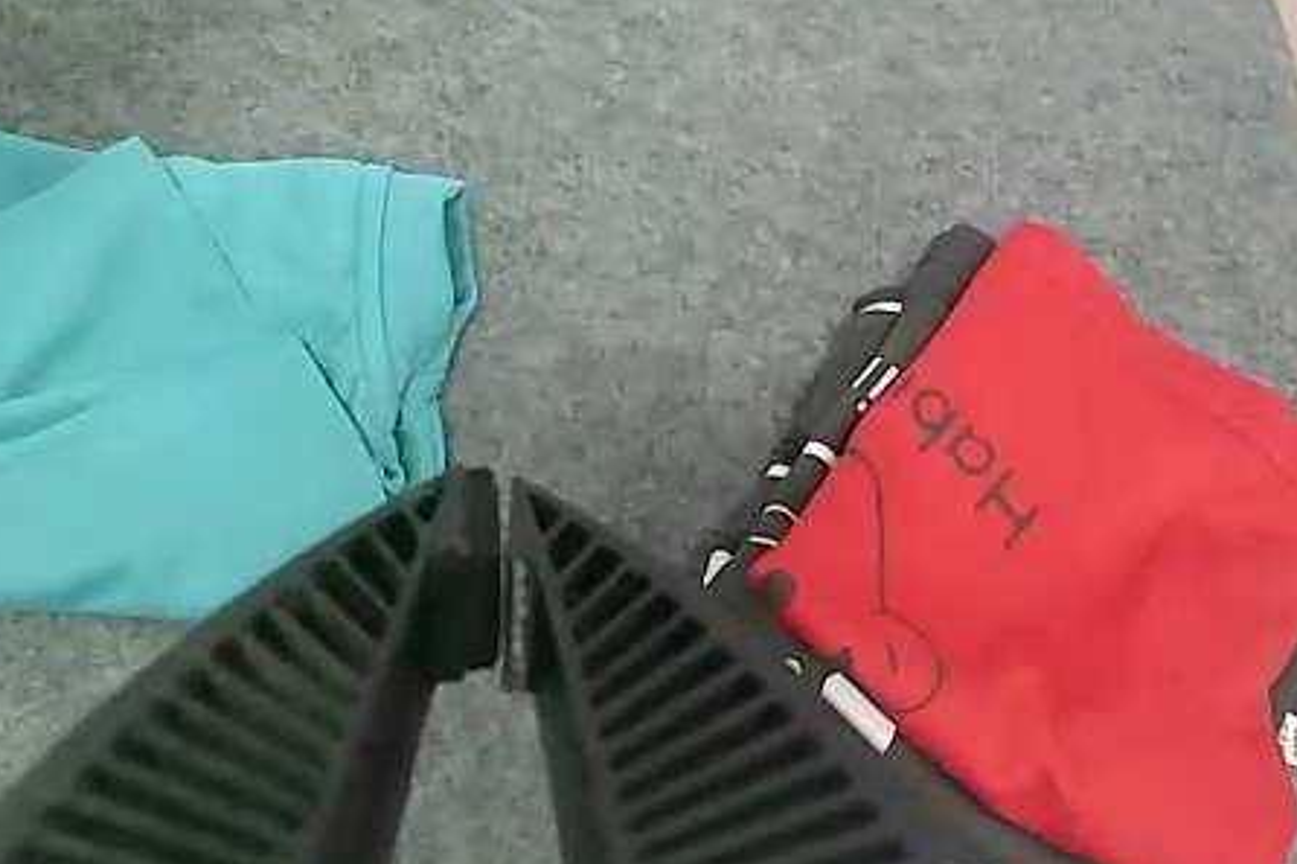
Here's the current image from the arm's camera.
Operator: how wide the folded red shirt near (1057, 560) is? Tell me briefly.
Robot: Just about 0.130 m.
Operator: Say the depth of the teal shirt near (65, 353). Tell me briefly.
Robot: Close to 0.330 m.
